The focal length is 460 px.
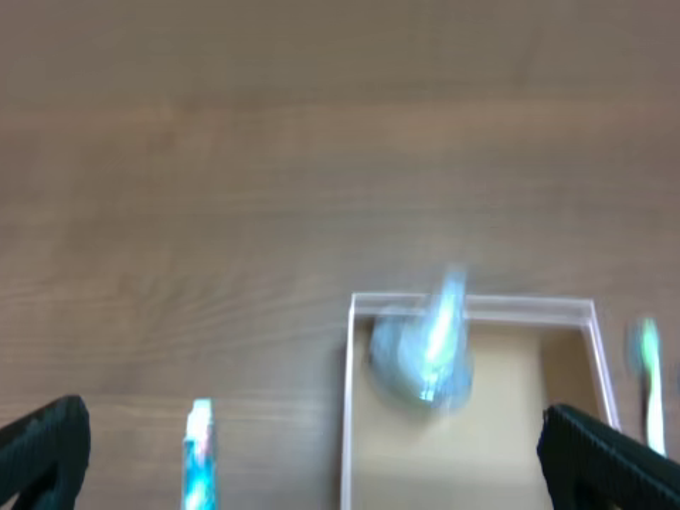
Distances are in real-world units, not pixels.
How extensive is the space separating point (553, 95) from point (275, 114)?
350 millimetres

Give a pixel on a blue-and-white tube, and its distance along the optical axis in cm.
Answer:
(197, 461), 39.7 cm

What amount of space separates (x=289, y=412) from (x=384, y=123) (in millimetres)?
356

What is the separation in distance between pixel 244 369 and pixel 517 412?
0.837 ft

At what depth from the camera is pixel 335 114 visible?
22.72 inches

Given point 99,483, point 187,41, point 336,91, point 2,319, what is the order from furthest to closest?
1. point 336,91
2. point 187,41
3. point 2,319
4. point 99,483

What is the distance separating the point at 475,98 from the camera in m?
0.588

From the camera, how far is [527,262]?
49.0cm

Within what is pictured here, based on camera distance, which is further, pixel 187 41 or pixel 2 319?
pixel 187 41

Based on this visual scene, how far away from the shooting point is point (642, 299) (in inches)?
18.64

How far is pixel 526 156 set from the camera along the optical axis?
1.809 feet

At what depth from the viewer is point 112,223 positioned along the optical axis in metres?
0.505

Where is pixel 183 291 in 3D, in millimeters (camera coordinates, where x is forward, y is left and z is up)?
(470, 162, -37)

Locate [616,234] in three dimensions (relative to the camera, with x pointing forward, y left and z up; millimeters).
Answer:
(506, -298, 22)

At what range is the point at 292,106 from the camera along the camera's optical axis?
0.582m

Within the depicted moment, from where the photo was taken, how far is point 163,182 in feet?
1.737

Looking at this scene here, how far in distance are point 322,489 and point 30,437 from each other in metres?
0.364

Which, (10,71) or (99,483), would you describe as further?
(10,71)
